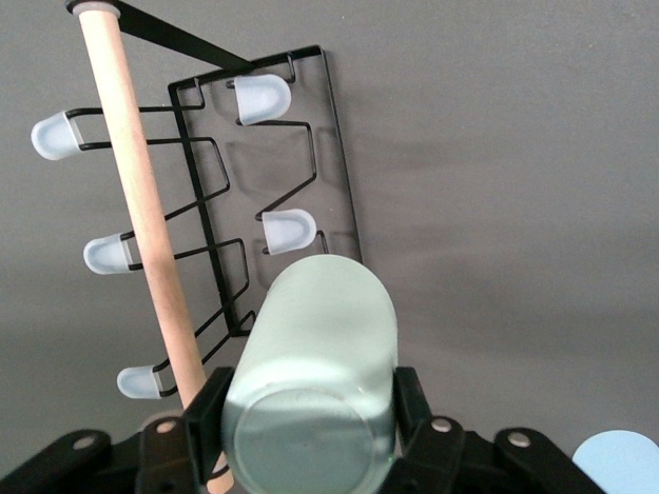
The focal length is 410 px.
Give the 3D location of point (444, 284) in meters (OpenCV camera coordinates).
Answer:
(0.098, 0.032, 0.347)

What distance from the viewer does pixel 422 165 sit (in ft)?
1.068

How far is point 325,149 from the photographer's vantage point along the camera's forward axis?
33.4 cm

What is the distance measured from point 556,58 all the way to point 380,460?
0.995ft

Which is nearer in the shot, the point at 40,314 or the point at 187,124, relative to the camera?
the point at 187,124

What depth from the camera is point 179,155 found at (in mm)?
352

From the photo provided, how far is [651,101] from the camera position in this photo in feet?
0.954

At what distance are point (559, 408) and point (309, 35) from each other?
15.05 inches

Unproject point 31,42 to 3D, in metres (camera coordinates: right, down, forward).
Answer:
(-0.254, -0.175, 0.348)

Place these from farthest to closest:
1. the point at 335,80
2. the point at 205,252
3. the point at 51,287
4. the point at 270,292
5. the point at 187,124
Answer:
1. the point at 51,287
2. the point at 205,252
3. the point at 187,124
4. the point at 335,80
5. the point at 270,292

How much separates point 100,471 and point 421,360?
30.5 centimetres

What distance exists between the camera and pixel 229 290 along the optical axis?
375 millimetres

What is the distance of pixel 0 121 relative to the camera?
1.214 ft

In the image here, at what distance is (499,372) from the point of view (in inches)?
14.17

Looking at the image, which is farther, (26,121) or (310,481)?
(26,121)

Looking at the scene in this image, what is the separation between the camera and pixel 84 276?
1.306 ft

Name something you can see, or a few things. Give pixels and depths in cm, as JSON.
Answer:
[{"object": "cup", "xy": [320, 341], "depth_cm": 13.5}]

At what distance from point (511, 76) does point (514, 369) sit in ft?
0.799
